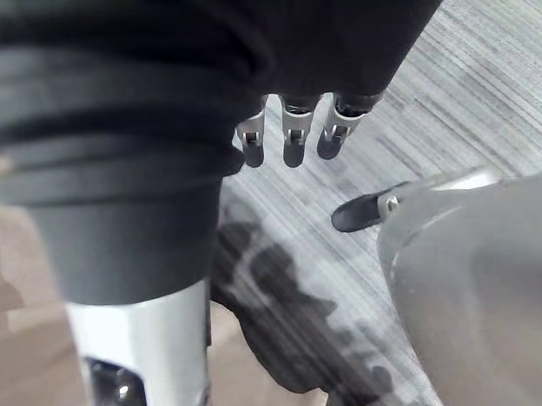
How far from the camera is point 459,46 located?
553mm

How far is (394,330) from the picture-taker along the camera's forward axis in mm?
542

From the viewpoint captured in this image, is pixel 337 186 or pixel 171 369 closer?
pixel 171 369

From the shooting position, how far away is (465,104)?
1.794 feet

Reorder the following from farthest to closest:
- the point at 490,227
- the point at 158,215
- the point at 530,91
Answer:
the point at 530,91, the point at 490,227, the point at 158,215

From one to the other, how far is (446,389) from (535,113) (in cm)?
61.4

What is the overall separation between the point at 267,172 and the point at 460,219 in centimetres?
48.4

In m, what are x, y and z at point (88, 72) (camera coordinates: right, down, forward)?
(-0.028, -0.020, 0.040)

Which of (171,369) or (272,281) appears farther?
(272,281)

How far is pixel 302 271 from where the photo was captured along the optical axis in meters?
0.60

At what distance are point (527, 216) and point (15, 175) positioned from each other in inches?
8.09

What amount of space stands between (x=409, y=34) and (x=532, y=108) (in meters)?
0.64

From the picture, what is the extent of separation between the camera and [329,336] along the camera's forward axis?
23.00 inches

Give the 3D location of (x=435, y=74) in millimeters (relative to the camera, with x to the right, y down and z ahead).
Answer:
(339, -265, 562)

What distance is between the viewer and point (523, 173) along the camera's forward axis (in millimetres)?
519

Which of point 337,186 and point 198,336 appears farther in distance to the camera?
point 337,186

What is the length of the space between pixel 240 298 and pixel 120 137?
0.67 m

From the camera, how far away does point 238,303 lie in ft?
2.17

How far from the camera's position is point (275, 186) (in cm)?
62.3

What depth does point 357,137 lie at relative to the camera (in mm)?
580

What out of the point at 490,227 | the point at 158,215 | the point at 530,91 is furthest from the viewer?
the point at 530,91

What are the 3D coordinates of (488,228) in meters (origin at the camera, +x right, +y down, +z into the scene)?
(0.125, 0.015, 0.154)

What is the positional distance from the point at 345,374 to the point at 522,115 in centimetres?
64.2
